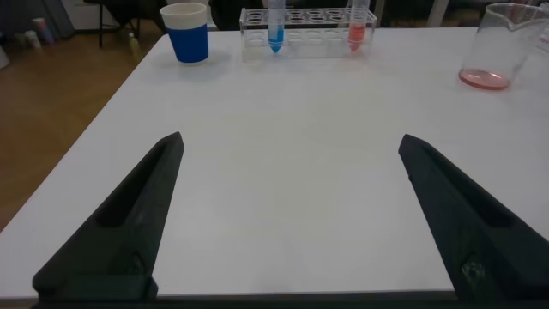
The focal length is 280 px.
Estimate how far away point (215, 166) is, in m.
0.31
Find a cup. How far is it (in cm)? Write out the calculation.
Pixel: (184, 15)
Endpoints: (168, 34), (207, 33)
Size in the image = sqrt((207 - 168)**2 + (34 - 33)**2) = 39 px
Actual size ~ 6.4 cm
Depth = focal length * actual size / size in the image = 280 * 6.4 / 39 = 45.9 cm
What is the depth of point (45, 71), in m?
2.14
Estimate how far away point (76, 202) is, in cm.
27.8
